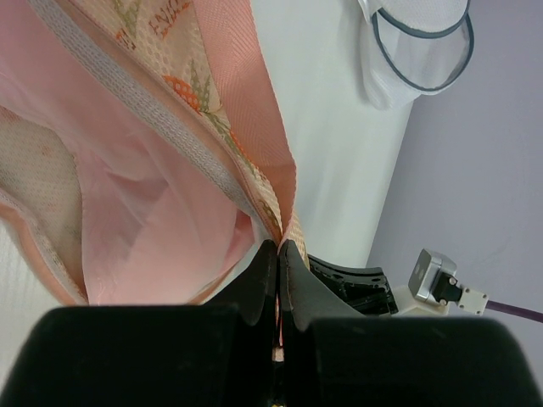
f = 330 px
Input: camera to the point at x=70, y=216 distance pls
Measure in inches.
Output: 8
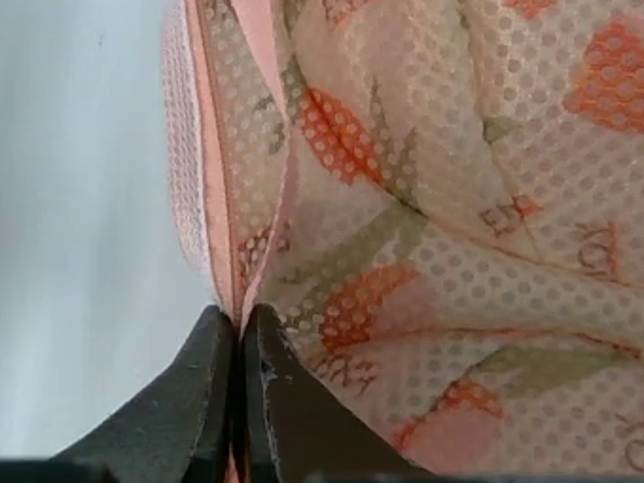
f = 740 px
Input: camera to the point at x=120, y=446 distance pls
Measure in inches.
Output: 3
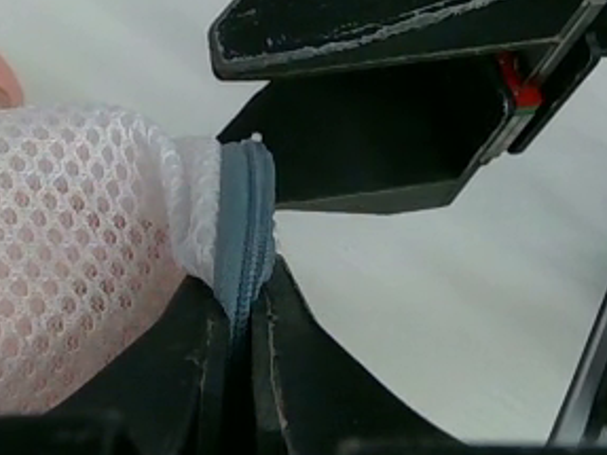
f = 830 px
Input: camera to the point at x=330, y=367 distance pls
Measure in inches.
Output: 4
